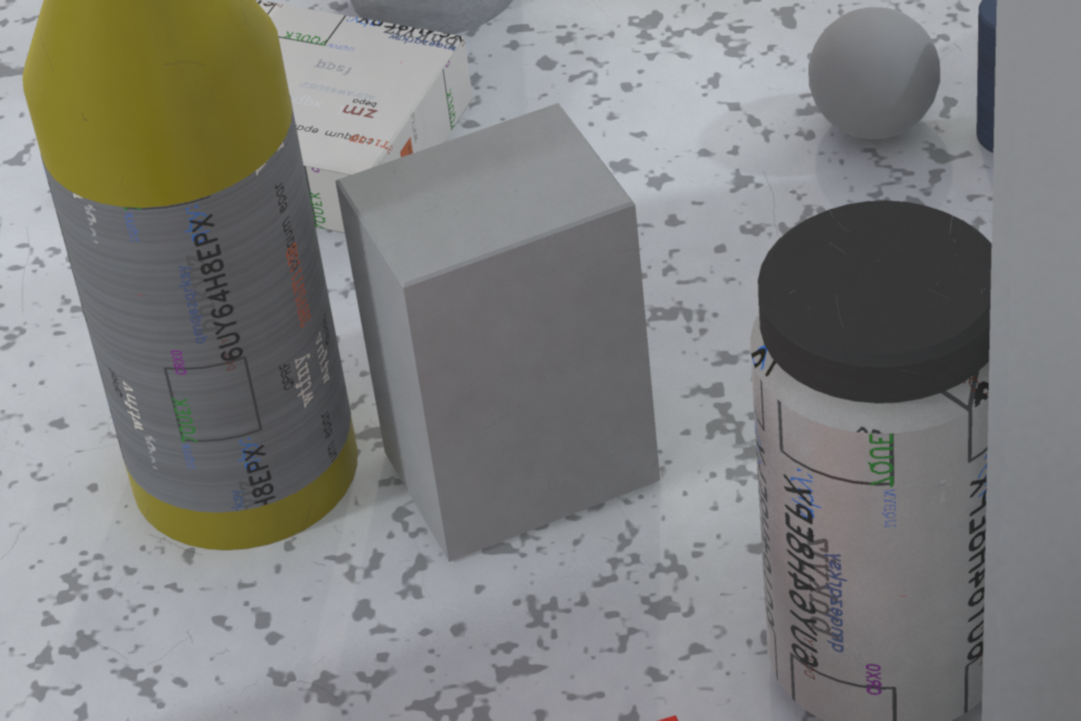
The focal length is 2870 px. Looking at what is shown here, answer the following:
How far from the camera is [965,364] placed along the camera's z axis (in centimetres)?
62.7

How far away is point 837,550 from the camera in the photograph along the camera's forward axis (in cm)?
66.1

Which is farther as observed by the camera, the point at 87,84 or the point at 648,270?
the point at 648,270

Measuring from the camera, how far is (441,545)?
76.7 centimetres

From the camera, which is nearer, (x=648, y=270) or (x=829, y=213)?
(x=829, y=213)

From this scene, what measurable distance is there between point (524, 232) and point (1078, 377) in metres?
0.215

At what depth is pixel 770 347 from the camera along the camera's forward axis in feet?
2.100

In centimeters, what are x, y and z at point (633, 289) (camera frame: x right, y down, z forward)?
(2.4, -1.8, 73.0)

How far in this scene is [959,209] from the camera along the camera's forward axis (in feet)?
2.789

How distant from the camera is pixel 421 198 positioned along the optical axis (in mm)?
720

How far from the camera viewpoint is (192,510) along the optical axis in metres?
0.767

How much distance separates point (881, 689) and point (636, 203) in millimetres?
222

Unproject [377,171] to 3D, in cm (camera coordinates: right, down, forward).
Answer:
(-4.1, -4.8, 73.0)

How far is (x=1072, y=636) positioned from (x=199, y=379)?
0.844 feet

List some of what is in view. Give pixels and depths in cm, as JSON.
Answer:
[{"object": "ball", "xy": [874, 73], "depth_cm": 84.9}]

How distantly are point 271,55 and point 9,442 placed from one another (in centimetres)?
17.6

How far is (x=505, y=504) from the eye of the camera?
0.760m
